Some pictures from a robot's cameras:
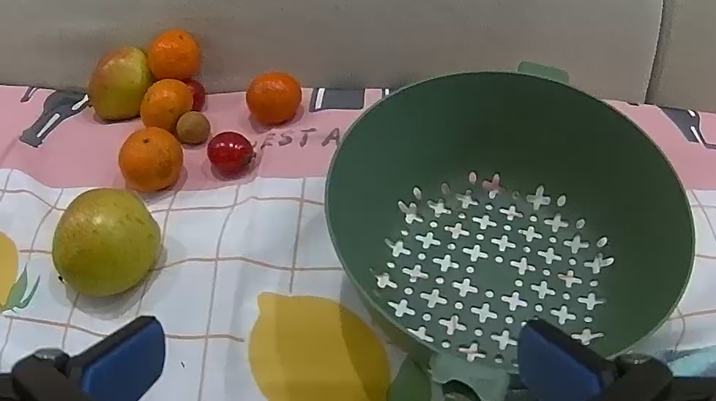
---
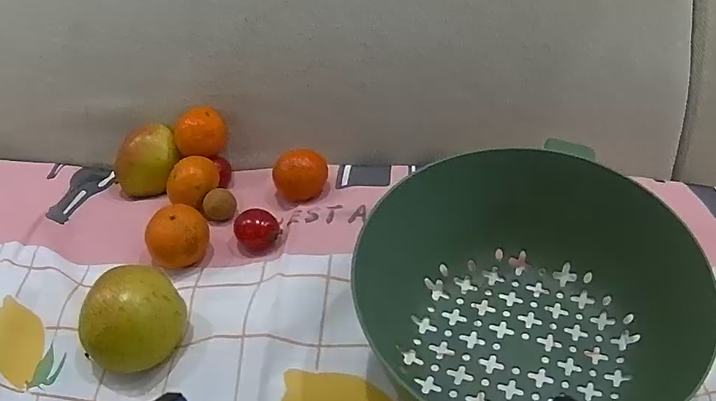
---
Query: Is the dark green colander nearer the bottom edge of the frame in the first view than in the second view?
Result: no
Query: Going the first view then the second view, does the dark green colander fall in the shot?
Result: yes
